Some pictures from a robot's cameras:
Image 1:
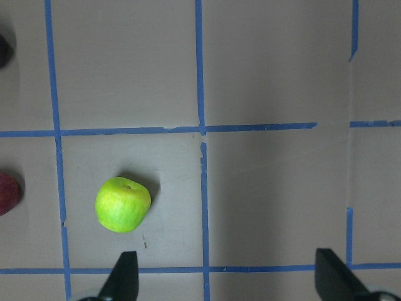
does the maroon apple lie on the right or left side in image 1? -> Left
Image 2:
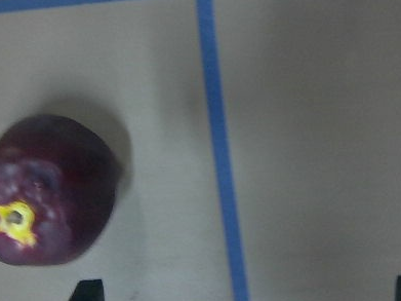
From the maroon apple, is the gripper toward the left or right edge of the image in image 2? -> Right
